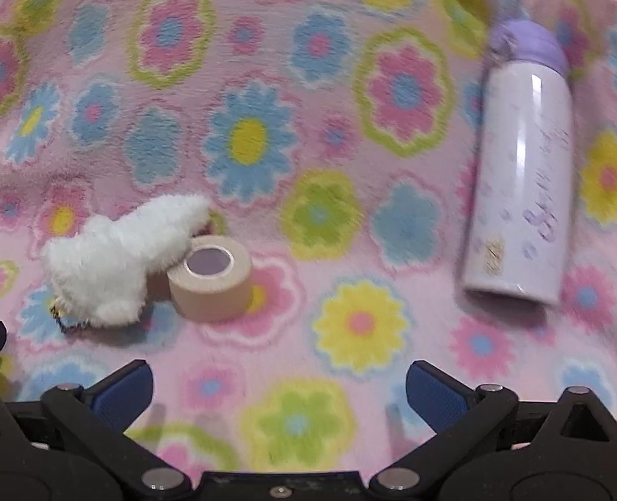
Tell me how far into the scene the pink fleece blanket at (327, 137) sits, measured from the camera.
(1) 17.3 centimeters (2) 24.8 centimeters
(2) 24.8 centimeters
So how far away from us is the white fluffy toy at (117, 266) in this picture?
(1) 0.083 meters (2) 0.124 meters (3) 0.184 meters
(3) 0.184 meters
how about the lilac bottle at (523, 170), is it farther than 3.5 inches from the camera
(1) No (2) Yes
(2) Yes
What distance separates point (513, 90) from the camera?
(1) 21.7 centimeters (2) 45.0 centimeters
(1) 21.7 centimeters
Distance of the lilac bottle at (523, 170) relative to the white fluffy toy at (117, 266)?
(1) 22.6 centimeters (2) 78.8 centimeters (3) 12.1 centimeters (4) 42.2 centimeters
(1) 22.6 centimeters
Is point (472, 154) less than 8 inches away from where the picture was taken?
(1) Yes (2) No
(2) No
